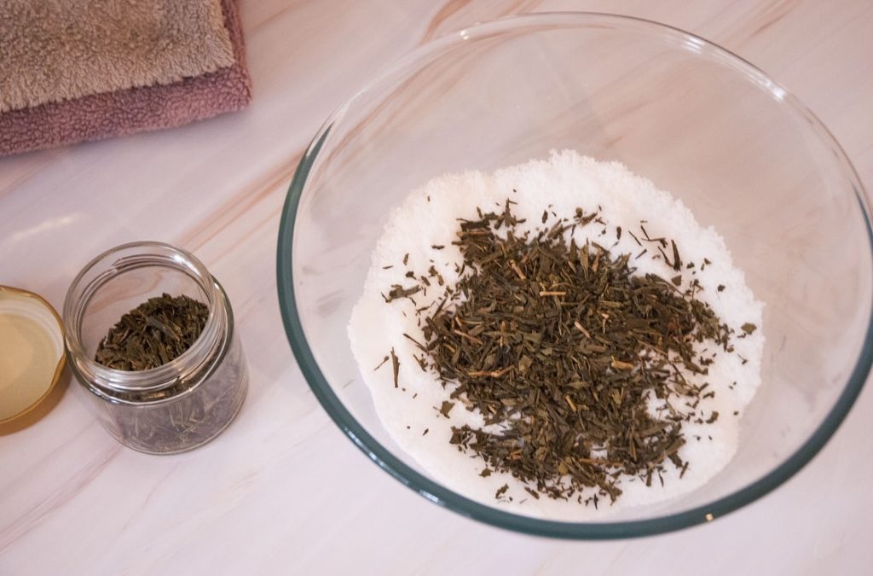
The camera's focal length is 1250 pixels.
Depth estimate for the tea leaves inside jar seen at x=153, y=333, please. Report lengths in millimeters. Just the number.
417
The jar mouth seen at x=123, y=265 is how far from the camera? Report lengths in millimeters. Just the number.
428
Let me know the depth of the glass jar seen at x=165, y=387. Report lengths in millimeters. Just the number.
402
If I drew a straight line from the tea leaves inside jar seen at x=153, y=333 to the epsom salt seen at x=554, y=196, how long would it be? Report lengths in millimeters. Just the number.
148
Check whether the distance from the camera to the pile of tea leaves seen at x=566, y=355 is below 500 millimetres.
Yep.
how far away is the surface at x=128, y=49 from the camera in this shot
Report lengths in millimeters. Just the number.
438
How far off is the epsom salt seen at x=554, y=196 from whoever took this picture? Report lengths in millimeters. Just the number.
448
